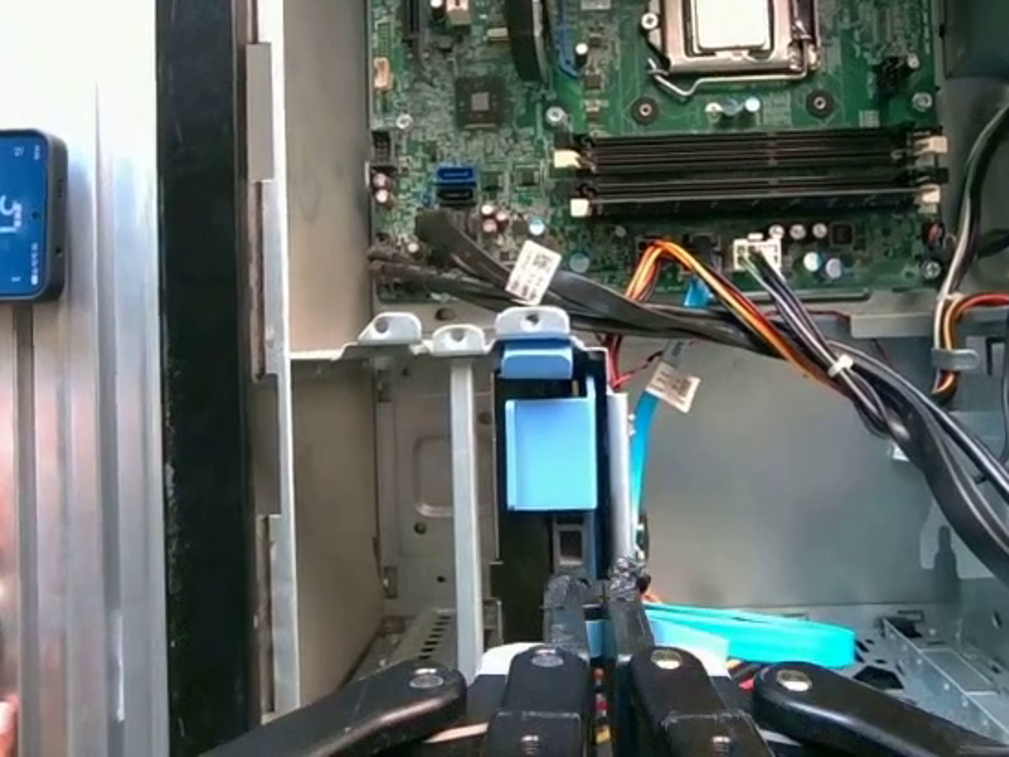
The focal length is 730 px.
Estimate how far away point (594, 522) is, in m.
0.18
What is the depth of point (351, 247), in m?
0.29
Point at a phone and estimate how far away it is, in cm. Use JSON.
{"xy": [6, 215], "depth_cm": 32.8}
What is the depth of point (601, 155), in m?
0.30
